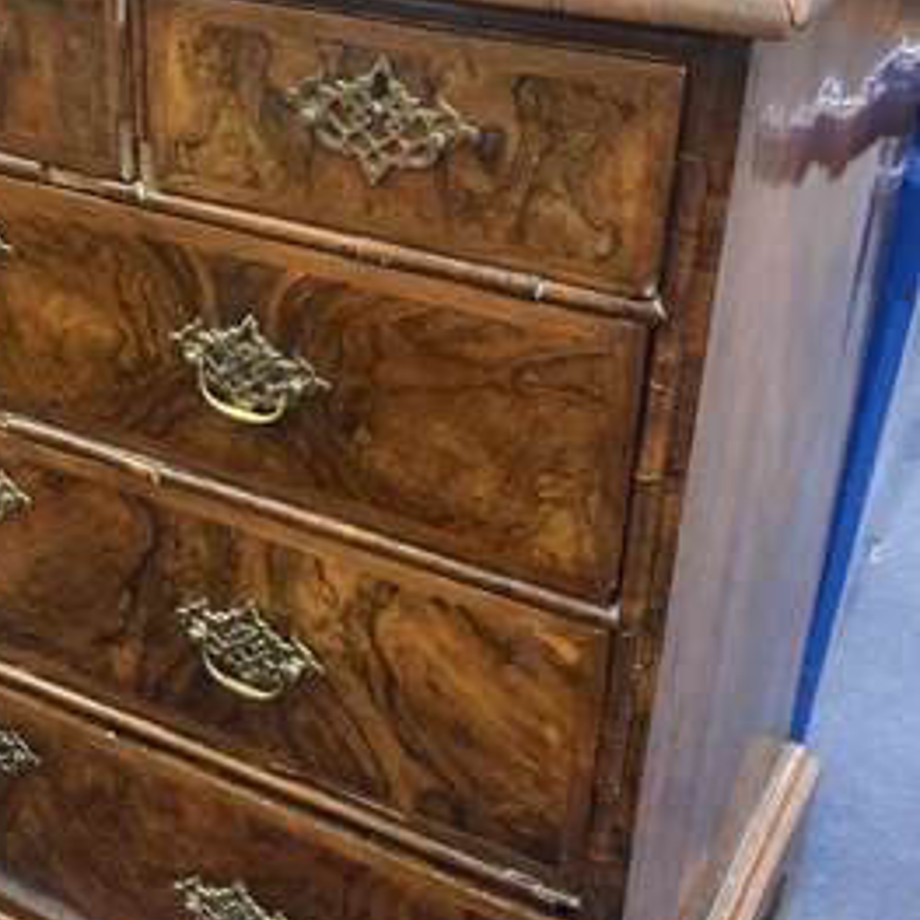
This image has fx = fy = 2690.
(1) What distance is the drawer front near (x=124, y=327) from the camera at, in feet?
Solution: 5.1 ft
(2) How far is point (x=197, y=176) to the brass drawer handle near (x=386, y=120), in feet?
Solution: 0.4 ft
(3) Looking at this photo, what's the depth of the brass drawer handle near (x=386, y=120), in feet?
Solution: 4.6 ft
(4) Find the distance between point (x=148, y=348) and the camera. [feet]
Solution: 5.0 ft
